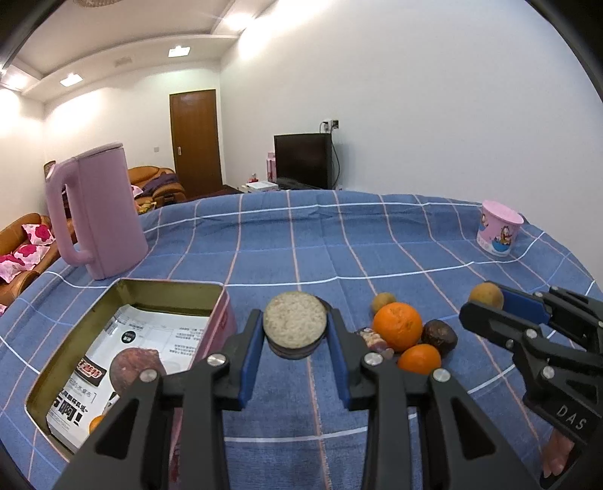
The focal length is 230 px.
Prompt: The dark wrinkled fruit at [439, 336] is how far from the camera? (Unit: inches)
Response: Approximately 6.4 inches

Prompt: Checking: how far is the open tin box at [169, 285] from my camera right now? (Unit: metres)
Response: Approximately 0.210 metres

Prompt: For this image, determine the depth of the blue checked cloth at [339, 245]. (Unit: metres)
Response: Approximately 0.362 metres

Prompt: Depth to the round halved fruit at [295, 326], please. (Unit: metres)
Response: Approximately 0.109 metres

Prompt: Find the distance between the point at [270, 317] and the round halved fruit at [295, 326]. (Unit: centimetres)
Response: Approximately 1.3 centimetres

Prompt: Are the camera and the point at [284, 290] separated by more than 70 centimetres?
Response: No

